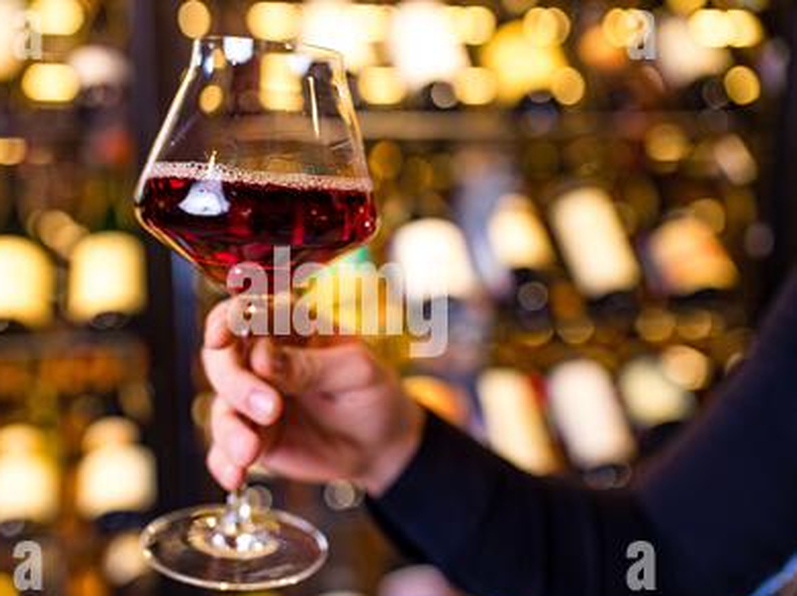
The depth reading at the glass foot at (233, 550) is 78.7 centimetres.
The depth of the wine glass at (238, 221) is 73.1 centimetres.
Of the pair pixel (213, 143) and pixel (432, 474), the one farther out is pixel (432, 474).
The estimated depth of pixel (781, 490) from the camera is 87.1 centimetres.
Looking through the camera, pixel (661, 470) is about 90.7 centimetres away.
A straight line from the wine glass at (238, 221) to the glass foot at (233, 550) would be 14.9 centimetres long.
